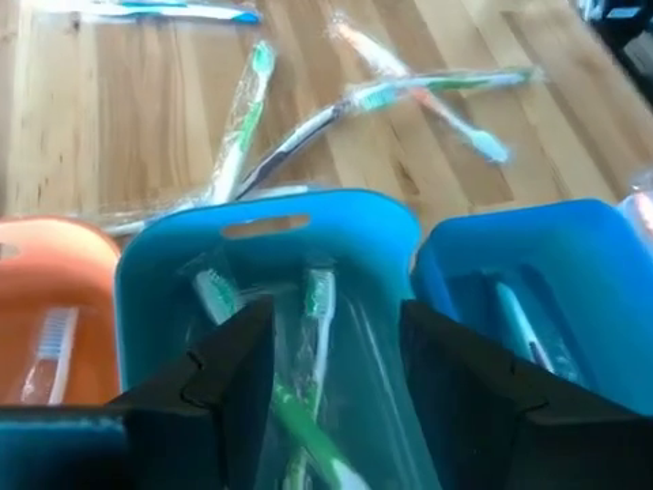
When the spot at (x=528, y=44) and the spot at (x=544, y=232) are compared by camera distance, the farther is the spot at (x=528, y=44).
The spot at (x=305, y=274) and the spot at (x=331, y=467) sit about 10.5 centimeters from each other.
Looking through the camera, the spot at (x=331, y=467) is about 21.4 centimeters away.
